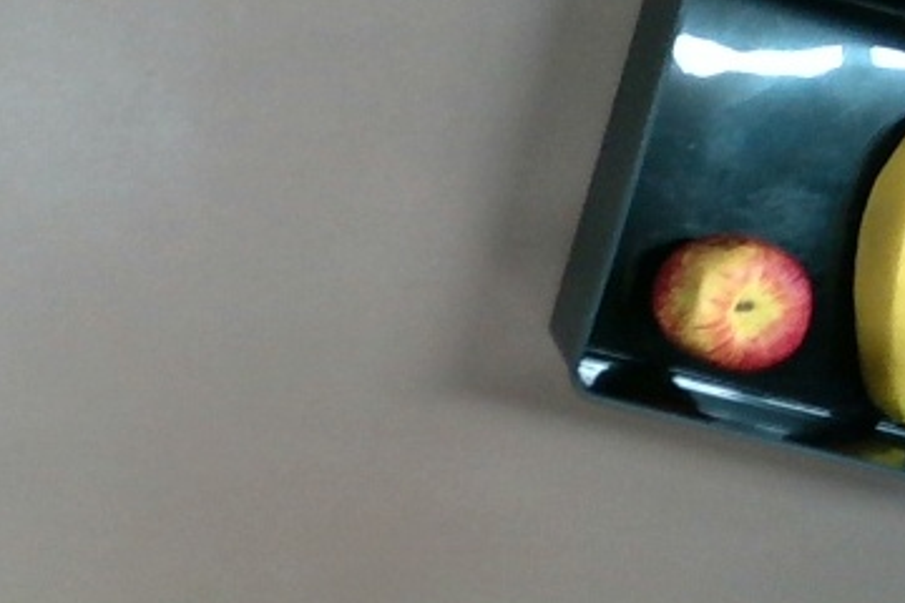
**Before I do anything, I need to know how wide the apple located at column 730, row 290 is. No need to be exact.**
78 mm

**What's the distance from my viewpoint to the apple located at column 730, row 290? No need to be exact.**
486 mm

